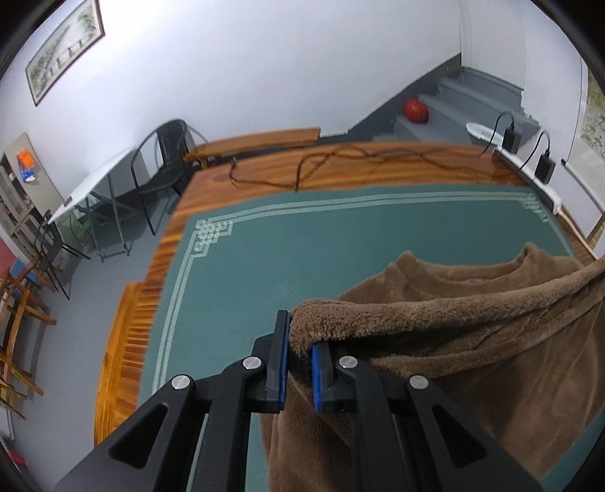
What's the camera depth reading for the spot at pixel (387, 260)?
Approx. 280 mm
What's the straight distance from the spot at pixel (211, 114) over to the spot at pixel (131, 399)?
Approx. 1827 mm
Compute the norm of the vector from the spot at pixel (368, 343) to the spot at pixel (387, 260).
Approx. 188 mm
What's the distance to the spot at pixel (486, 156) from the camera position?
Approx. 416 mm
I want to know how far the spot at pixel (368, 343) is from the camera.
Approx. 114 mm
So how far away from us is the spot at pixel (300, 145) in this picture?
Approx. 1263 mm
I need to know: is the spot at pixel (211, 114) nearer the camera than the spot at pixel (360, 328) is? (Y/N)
N
